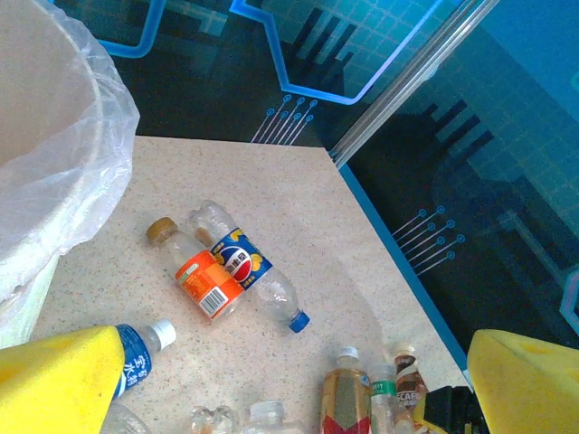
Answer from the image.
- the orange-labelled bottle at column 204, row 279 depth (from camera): 44 cm
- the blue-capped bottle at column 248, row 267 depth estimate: 49 cm
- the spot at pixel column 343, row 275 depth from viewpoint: 67 cm
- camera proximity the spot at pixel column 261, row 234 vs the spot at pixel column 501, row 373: the spot at pixel column 501, row 373
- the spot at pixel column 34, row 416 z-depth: 6 cm
